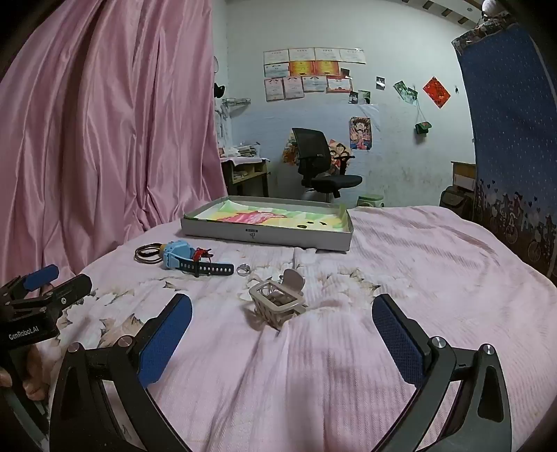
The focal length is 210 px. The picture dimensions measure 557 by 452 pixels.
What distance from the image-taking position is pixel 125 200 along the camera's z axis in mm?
598

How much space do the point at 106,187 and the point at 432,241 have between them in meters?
0.823

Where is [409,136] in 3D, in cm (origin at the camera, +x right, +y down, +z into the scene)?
(145.1, -110.1, 189.1)

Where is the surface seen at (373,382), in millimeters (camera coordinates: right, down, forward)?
(66, 105, 113)

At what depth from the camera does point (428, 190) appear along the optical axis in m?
2.041

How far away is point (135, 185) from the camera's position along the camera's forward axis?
2.058ft

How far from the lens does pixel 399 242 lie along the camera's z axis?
375 millimetres

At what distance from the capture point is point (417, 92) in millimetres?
1678

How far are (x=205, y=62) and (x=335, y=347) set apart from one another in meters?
1.655

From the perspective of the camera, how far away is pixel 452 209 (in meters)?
1.130

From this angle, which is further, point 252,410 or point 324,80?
point 324,80

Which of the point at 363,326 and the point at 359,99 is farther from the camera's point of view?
the point at 359,99

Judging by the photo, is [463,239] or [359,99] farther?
[359,99]

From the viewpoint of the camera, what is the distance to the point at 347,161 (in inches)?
83.24

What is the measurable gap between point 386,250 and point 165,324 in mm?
372

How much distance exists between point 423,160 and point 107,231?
2724mm

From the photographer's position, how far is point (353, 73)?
1.757m

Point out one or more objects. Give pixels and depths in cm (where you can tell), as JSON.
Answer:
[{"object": "ring", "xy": [243, 268]}, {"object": "wall certificates", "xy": [309, 70], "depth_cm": 182.0}, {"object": "grey box", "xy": [265, 236], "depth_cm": 38.9}]
